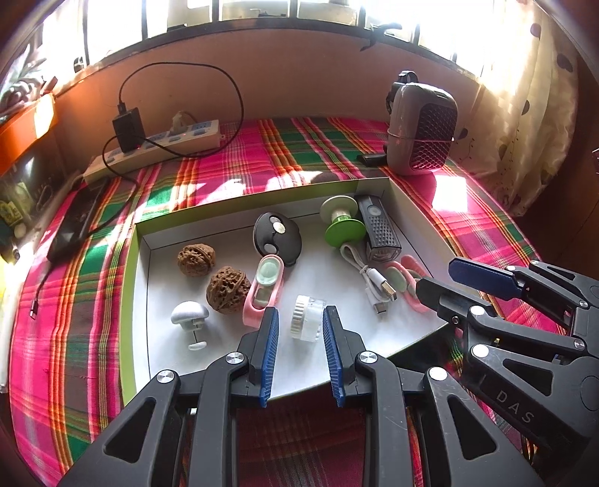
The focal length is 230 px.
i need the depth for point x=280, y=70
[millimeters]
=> 331 millimeters.
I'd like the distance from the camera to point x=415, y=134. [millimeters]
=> 226 millimeters.
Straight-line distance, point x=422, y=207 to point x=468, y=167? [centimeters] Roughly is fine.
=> 51 centimeters.
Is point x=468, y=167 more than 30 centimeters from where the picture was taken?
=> Yes.
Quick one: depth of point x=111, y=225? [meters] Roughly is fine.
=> 0.20 meters.
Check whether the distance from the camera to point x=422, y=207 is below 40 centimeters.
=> Yes.
